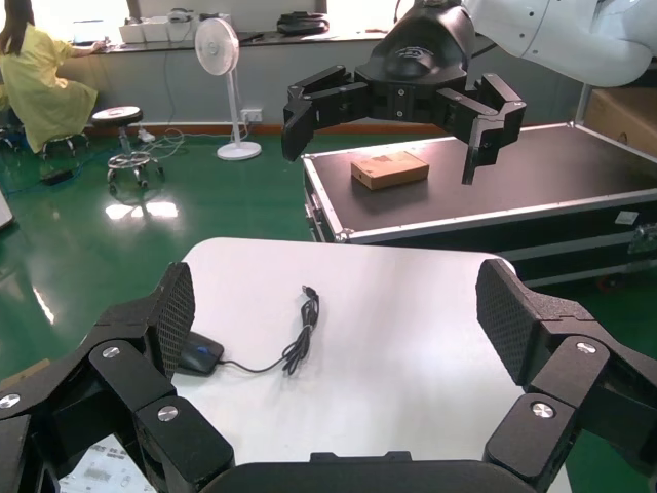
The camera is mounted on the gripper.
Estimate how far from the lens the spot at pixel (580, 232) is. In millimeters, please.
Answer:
1491 mm.
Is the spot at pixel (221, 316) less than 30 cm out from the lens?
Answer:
No
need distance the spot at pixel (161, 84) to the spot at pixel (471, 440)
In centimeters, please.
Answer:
roughly 372.2 cm
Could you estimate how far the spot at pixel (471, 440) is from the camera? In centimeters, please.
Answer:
49.5 cm or so.
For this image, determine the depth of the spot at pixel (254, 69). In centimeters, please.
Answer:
Roughly 337.8 cm.
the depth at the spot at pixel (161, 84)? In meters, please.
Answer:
About 3.542 m from the camera.
